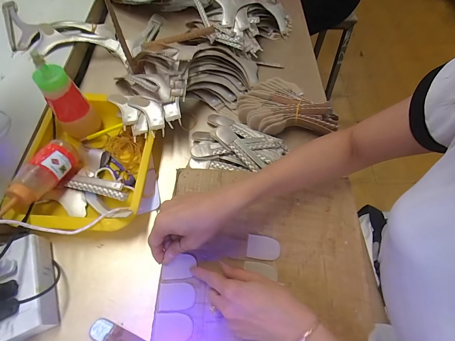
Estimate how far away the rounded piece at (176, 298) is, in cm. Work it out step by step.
Endpoints: (158, 297), (196, 297)
Physical size ≈ 5.1 cm
Apparent size = 196 − 158 = 38 px
Focal length ≈ 260 px
Depth = focal length × physical size ÷ apparent size = 260 × 5.1 ÷ 38 = 34.9 cm
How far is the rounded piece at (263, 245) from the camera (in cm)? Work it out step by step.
Endpoints: (246, 247), (280, 247)
Physical size ≈ 4.9 cm
Apparent size = 280 − 246 = 34 px
Depth = focal length × physical size ÷ apparent size = 260 × 4.9 ÷ 34 = 37.5 cm
